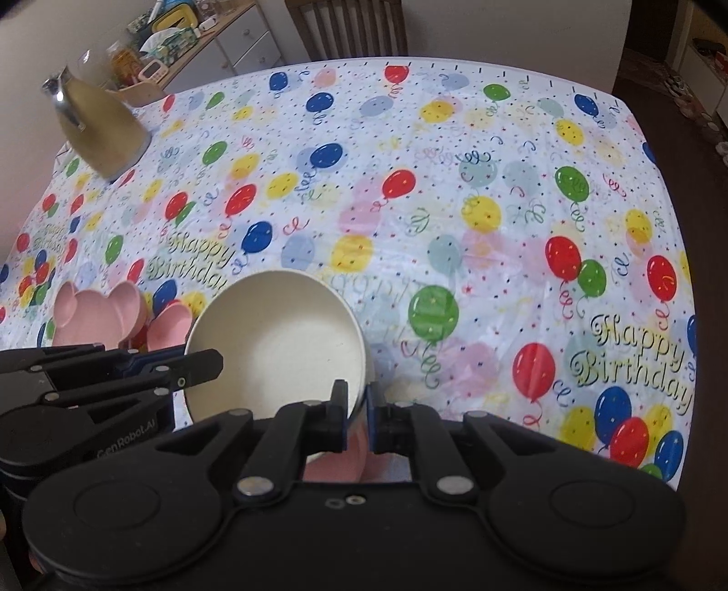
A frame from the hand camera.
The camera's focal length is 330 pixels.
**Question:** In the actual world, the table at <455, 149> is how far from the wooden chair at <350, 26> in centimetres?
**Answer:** 97

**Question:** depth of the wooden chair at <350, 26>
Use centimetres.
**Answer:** 88

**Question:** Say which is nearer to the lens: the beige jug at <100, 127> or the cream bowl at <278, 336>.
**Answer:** cream bowl

